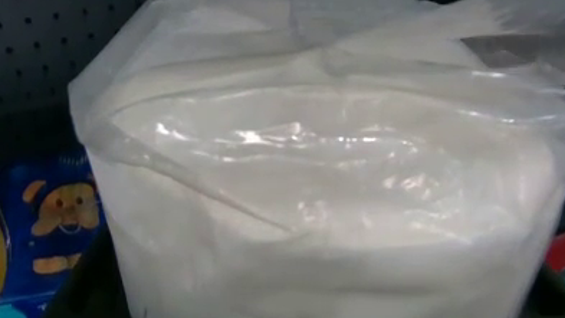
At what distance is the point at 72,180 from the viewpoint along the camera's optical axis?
40.2 centimetres

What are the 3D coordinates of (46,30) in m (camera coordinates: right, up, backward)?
(-0.214, 0.116, -0.430)

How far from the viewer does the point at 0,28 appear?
42.3cm

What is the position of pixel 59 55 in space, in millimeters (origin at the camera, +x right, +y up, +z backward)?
(-210, 97, -446)

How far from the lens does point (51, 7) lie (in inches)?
16.49

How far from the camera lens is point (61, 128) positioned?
0.497 meters

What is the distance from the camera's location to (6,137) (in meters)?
0.488

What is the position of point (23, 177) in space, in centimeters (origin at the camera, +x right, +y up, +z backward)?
(-22.4, -1.6, -40.2)

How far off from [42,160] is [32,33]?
0.116 metres

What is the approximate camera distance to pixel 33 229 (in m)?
0.365

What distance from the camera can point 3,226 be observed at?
1.194 ft

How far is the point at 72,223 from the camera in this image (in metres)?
0.371

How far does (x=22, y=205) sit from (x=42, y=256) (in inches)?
2.27

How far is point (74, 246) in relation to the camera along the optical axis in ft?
1.166
